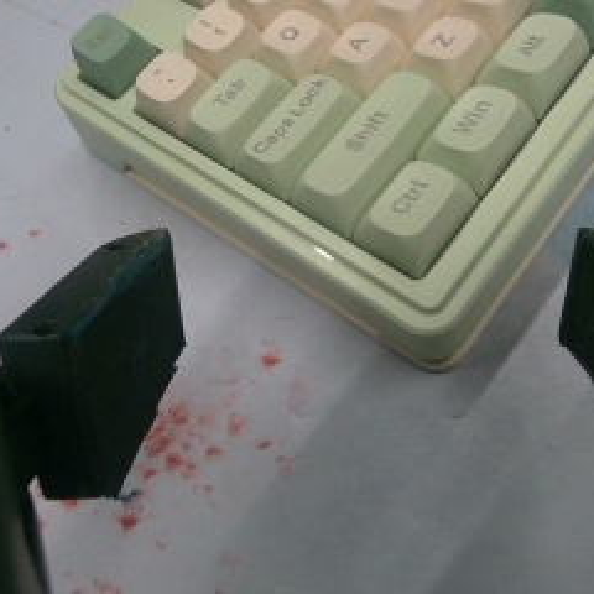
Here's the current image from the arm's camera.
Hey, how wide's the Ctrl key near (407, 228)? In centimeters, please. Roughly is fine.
2 cm
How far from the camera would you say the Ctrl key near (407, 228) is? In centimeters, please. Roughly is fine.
11 cm
